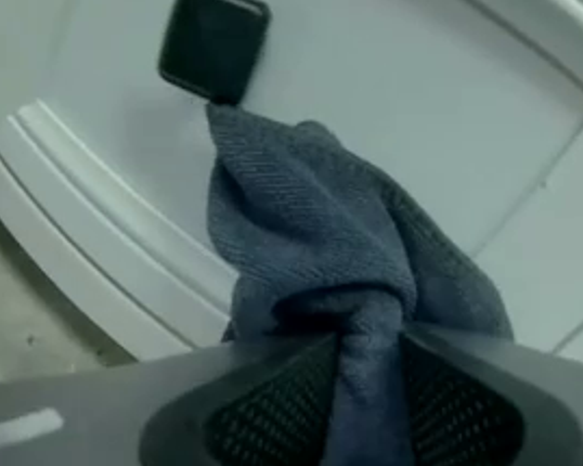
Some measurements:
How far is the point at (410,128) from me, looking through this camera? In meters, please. 0.076m.
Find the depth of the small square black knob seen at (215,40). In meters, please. 0.075m.
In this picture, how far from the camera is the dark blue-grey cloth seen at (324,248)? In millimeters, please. 100mm.
